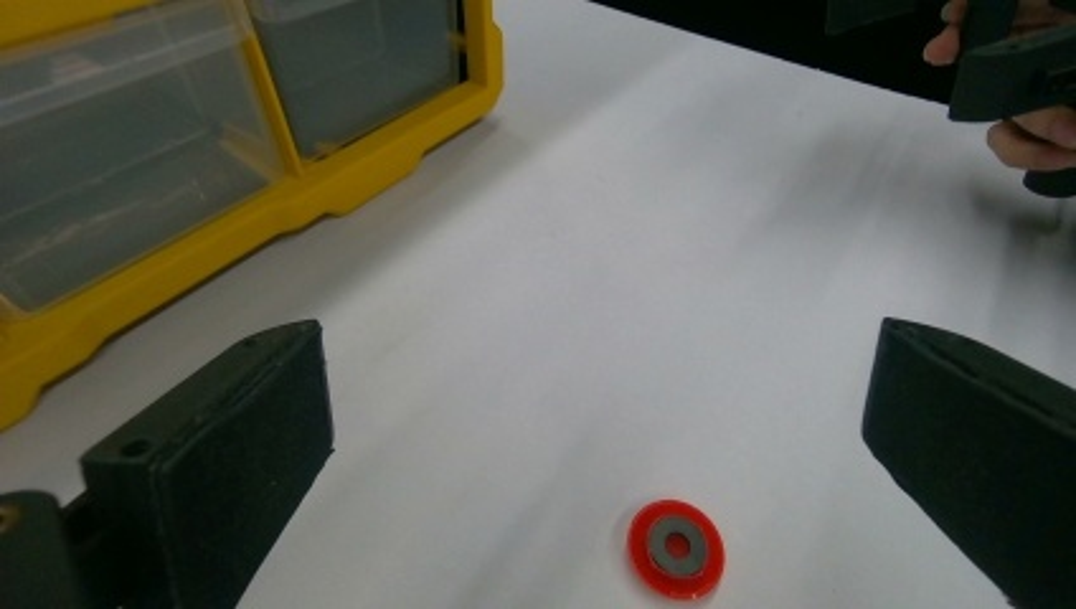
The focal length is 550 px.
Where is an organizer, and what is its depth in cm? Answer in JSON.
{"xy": [214, 120], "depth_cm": 21.3}
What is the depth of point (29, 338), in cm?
18.7
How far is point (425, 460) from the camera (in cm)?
18.8
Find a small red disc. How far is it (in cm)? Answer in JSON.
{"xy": [673, 539], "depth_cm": 16.8}
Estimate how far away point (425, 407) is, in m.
0.20
